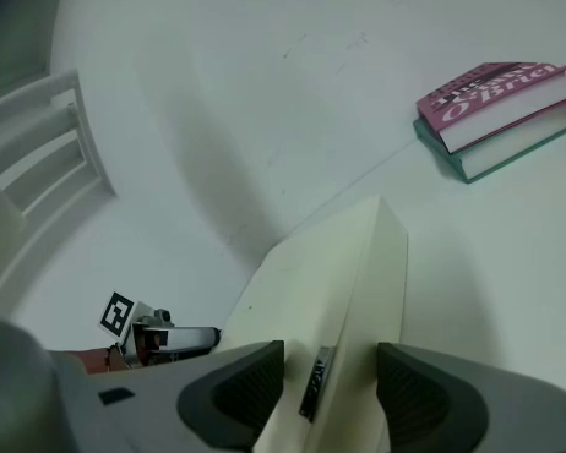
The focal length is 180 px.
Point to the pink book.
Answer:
(499, 104)

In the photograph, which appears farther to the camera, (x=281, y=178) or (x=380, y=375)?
(x=281, y=178)

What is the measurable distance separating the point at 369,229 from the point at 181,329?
231 millimetres

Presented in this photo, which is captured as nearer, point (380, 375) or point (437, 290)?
point (380, 375)

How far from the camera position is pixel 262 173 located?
0.527 meters

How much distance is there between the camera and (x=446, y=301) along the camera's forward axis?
0.309ft

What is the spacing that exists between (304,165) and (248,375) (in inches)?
18.24

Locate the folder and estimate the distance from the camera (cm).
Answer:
[332,282], 10.4 cm

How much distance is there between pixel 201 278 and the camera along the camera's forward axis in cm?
100.6

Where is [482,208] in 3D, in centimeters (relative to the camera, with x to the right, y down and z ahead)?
(17.7, -2.3, 10.8)

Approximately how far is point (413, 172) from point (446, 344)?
26.4 cm

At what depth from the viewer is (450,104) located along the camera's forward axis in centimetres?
14.6

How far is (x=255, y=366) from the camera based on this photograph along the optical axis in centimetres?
6.6

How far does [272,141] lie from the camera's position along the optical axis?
0.460m

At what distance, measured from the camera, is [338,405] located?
5.8 cm

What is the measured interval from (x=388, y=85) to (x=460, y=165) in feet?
0.866

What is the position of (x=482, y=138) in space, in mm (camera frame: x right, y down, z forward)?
(179, -92, 105)

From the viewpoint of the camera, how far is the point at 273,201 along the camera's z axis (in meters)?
0.571

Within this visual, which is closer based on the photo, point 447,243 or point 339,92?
point 447,243
